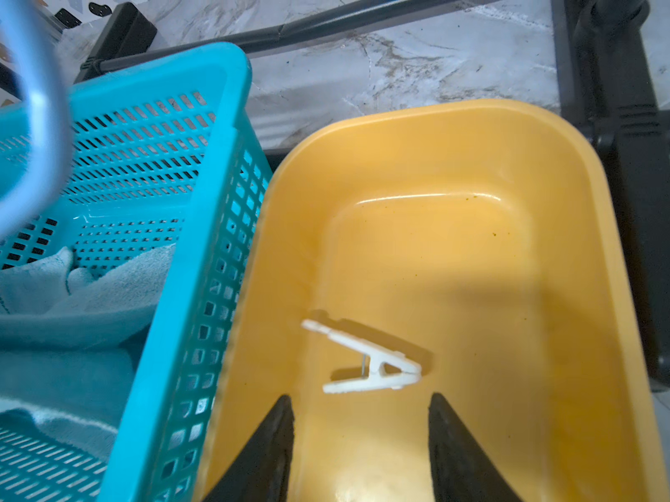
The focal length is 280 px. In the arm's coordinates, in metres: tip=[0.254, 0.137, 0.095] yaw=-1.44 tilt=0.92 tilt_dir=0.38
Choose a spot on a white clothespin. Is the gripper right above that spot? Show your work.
White clothespin: pixel (380, 372)
Going straight down, the gripper lands at: (403, 399)
Gap right in the picture ~ -0.011 m
Gap up in the picture ~ 0.013 m
Picture right, in the arm's axes = (cos(yaw), sin(yaw)) = (cos(-1.44), sin(-1.44)) = (0.130, -0.991)
Picture up, in the arm's axes = (-sin(yaw), cos(yaw)) = (0.991, 0.130)
Move = gap right * picture right + gap up * picture up = -0.011 * (0.130, -0.991) + 0.013 * (0.991, 0.130) = (0.011, 0.013) m
New position = tip + move = (0.254, 0.137) + (0.011, 0.013) = (0.265, 0.150) m
Distance to move = sqrt(0.011**2 + 0.013**2) = 0.017 m
Lined up (within 0.02 m)? 0.017 < 0.02, so yes
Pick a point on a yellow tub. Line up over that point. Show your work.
Yellow tub: pixel (443, 244)
Going straight down, the gripper lands at: (403, 399)
Gap right in the picture ~ 0.031 m
Gap up in the picture ~ 0.086 m
Picture right, in the arm's axes = (cos(yaw), sin(yaw)) = (cos(-1.44), sin(-1.44)) = (0.130, -0.991)
Picture up, in the arm's axes = (-sin(yaw), cos(yaw)) = (0.991, 0.130)
Move = gap right * picture right + gap up * picture up = 0.031 * (0.130, -0.991) + 0.086 * (0.991, 0.130) = (0.089, -0.020) m
New position = tip + move = (0.254, 0.137) + (0.089, -0.020) = (0.343, 0.117) m
Distance to move = sqrt(0.089**2 + (-0.020)**2) = 0.091 m
Lined up to begin with (within 0.02 m)? 0.091 >= 0.02, so no
